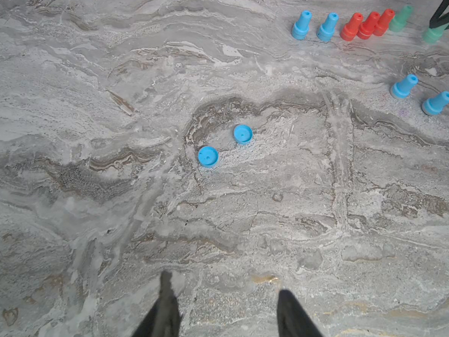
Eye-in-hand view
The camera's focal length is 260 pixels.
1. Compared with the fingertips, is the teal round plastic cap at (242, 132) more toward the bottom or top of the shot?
top
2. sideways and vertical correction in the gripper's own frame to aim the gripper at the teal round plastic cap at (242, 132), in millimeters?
right by 20 and down by 38
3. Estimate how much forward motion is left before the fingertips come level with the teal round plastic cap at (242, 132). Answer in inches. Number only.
10.6
